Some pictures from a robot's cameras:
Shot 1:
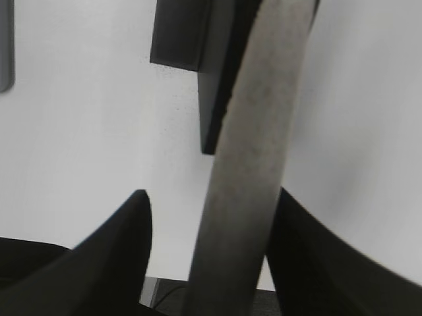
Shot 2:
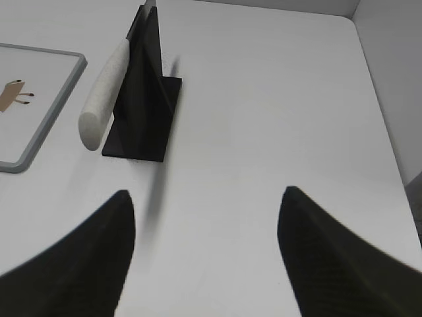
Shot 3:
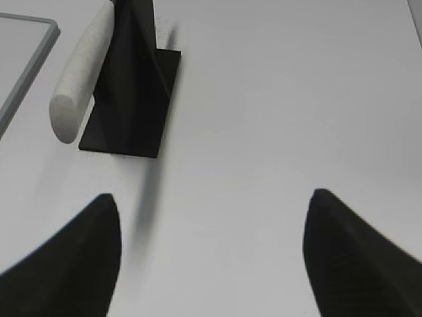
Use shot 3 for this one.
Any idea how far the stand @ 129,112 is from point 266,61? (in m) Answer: Just about 0.194 m.
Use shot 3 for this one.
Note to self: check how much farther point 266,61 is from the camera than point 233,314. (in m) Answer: Just about 0.167 m.
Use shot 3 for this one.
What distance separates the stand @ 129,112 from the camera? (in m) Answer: It's about 0.399 m away.
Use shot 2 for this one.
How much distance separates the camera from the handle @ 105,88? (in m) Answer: That's 0.279 m.
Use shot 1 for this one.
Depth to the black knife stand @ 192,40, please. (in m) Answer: The camera is 0.197 m from the black knife stand @ 192,40.
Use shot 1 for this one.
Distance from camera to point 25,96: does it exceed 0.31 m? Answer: No
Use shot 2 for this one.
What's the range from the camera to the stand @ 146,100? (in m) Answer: 0.405 m.
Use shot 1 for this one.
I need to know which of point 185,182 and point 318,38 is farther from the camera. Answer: I think point 185,182.
